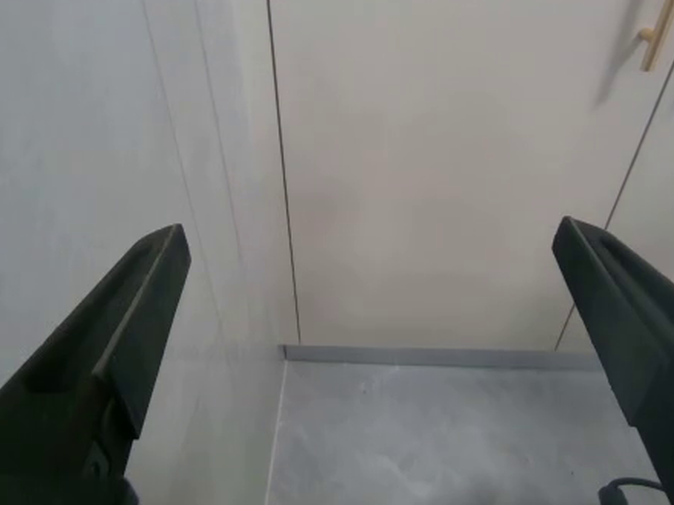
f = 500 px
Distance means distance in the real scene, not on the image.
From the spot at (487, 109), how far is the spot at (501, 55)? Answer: 6 centimeters
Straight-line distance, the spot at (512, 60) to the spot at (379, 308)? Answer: 37 centimeters
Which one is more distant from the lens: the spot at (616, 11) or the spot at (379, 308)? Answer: the spot at (379, 308)
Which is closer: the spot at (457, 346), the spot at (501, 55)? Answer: the spot at (501, 55)
